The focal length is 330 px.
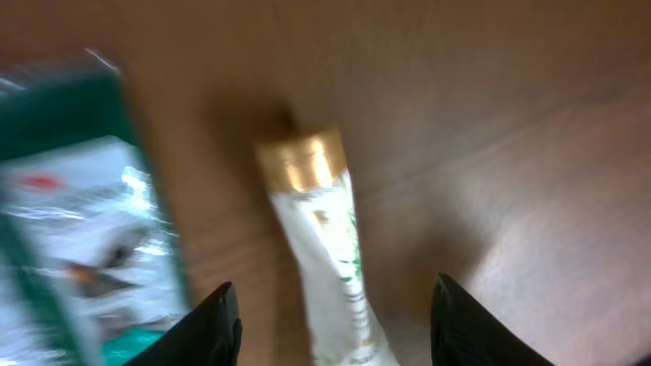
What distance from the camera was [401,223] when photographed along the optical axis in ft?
0.834

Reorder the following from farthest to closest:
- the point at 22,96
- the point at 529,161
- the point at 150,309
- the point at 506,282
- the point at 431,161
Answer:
the point at 506,282
the point at 529,161
the point at 431,161
the point at 150,309
the point at 22,96

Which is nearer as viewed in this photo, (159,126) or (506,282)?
(159,126)

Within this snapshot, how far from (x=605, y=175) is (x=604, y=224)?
49 mm

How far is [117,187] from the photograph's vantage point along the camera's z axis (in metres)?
0.187

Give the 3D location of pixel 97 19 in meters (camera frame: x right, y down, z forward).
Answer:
(-0.127, -0.091, 0.181)

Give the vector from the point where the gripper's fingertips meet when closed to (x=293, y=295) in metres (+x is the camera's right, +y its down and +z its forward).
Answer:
(-0.023, 0.049, 0.150)

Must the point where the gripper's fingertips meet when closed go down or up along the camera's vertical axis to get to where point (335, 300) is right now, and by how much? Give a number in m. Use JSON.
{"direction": "down", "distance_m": 0.042}

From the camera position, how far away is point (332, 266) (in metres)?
0.199

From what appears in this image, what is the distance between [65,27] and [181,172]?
0.098 metres

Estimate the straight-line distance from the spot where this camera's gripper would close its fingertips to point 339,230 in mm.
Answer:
99

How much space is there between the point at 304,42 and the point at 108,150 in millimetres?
133

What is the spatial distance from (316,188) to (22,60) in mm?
173

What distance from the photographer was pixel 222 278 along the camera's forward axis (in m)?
0.229

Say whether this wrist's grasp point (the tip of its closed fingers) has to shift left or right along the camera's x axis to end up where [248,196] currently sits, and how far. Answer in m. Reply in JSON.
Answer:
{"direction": "left", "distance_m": 0.051}

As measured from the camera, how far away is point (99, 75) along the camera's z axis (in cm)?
17.8

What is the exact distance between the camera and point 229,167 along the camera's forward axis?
215 millimetres

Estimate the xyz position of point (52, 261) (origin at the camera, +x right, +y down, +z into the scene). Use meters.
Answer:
(-0.155, 0.044, 0.184)

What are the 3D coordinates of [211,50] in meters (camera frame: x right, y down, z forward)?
(-0.069, -0.080, 0.198)

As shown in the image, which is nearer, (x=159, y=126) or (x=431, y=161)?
(x=159, y=126)

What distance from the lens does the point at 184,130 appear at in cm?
20.3

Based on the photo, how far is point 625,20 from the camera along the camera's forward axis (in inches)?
10.49

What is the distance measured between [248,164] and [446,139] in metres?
0.146

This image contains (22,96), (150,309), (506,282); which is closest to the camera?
(22,96)

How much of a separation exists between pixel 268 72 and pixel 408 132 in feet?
0.350

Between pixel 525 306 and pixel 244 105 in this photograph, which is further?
pixel 525 306

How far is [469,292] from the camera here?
0.286 meters
